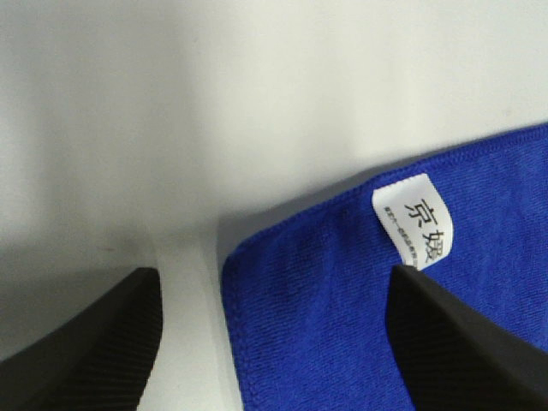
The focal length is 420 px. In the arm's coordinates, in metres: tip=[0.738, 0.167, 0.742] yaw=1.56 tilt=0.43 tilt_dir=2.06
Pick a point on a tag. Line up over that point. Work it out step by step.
Tag: pixel (415, 219)
Where the gripper would land: (251, 277)
Offset right in the image ~ 0.060 m
Offset up in the image ~ 0.017 m
Image right, in the arm's axes = (cos(yaw), sin(yaw)) = (cos(1.56), sin(1.56)) = (0.011, 1.000)
Image up, in the arm's axes = (-sin(yaw), cos(yaw)) = (-1.000, 0.011)
Move = offset right * image right + offset up * image up = 0.060 * (0.011, 1.000) + 0.017 * (-1.000, 0.011) = (-0.016, 0.060) m
Target = tip + move = (0.738, 0.167) + (-0.016, 0.060) = (0.722, 0.227) m
Distance to move = sqrt((-0.016)**2 + 0.060**2) = 0.062 m
Lined up before the move (within 0.02 m)? 0.062 >= 0.02, so no
